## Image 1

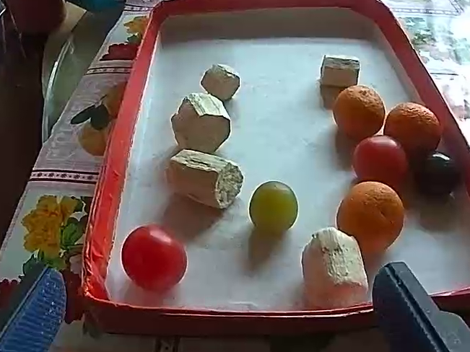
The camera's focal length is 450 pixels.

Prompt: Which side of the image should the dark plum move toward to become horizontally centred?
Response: left

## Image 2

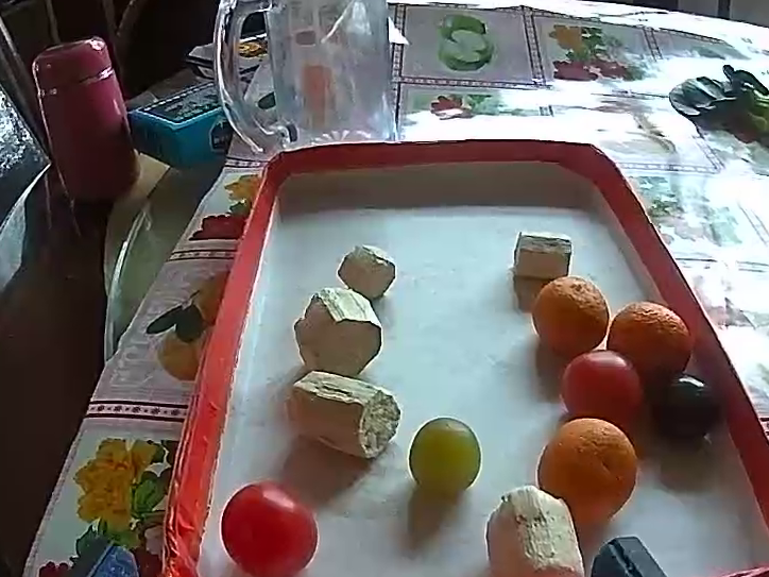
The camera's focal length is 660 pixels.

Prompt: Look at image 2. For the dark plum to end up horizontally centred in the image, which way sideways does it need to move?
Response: left

